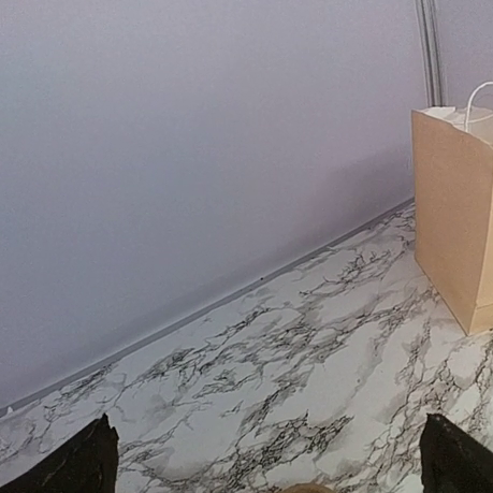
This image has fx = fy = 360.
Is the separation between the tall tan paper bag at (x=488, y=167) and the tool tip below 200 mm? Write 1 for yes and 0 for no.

0

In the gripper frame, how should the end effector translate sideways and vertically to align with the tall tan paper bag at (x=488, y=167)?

239 mm to the right and 34 mm up

